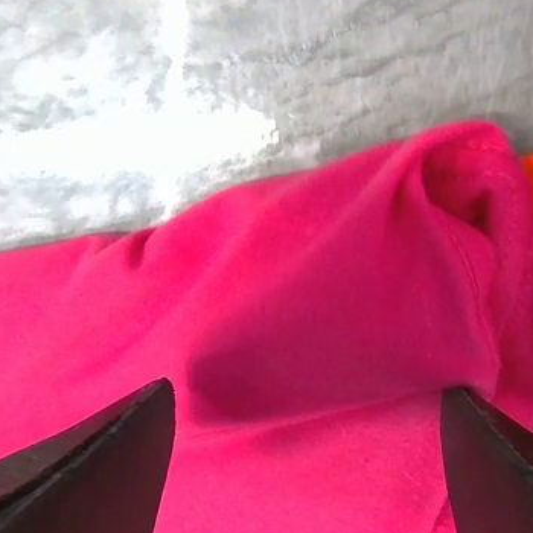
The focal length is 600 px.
Question: From the fingertips, how far forward (along the gripper axis) is the magenta cloth at (308, 306)? No need to be exact. Reply in plain English.
Answer: Around 1 cm forward.

